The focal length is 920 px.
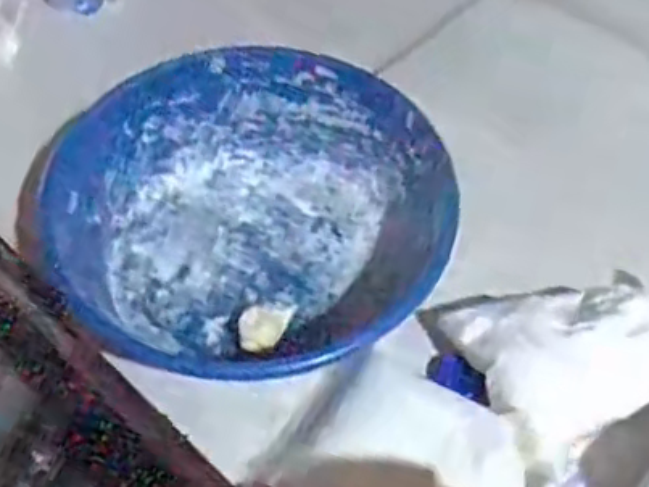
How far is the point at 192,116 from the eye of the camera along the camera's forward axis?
26.48 inches

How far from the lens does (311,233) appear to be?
2.153ft

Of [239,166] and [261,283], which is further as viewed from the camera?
[239,166]

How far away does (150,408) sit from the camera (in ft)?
1.88

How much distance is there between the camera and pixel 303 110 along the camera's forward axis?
26.50 inches

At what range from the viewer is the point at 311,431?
55.6cm

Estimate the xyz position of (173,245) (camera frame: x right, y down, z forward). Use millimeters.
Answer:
(-107, 2, 645)

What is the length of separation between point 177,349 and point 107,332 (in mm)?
48

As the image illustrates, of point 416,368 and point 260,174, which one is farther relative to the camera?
point 260,174

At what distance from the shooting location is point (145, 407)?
0.57 metres

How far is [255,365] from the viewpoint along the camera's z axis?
58.5 cm

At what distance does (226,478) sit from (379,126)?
10.68 inches

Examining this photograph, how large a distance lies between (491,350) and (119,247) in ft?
0.87

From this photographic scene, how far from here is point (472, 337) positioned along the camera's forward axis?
22.24 inches

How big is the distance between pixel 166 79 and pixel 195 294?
15.5cm

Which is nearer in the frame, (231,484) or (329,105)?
(231,484)

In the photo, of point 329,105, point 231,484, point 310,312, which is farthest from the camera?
point 329,105

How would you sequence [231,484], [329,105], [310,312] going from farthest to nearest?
[329,105] > [310,312] > [231,484]

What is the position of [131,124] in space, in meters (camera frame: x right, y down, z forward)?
(-0.135, -0.083, 0.636)

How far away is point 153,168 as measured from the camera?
2.208 feet

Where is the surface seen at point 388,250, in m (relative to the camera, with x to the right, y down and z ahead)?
(0.044, 0.005, 0.636)

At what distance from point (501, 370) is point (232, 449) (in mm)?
167
